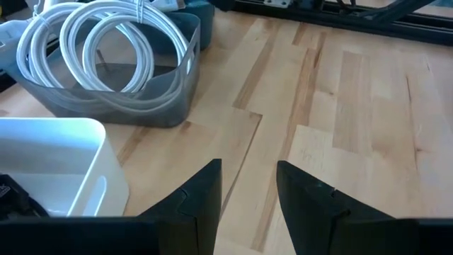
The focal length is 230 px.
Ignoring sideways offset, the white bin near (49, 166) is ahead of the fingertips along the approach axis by 0.10 meters.
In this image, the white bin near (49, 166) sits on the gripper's left.
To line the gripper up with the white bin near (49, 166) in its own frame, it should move 0.19 meters left and 0.06 meters down.
